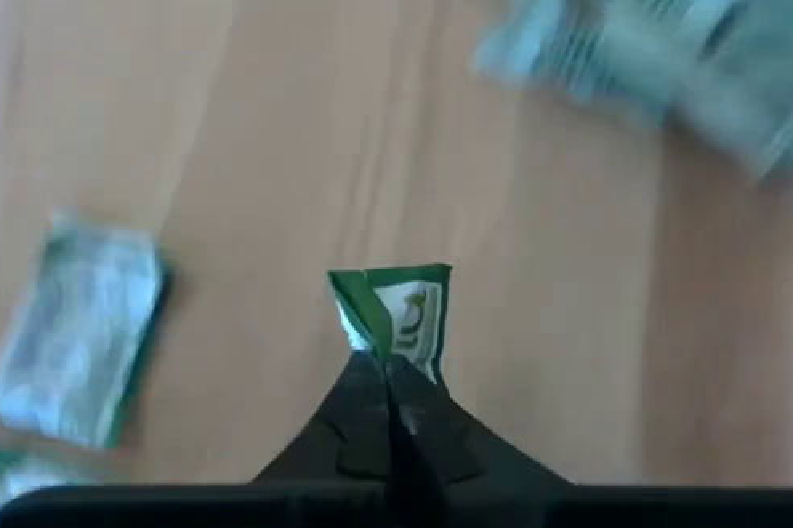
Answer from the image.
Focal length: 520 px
The longest measurement of the packet at <63, 386> is around 0.055 metres.
The real width of the packet at <63, 386> is roughly 0.034 metres.
The range from the camera to the packet at <63, 386> is 0.130 metres.
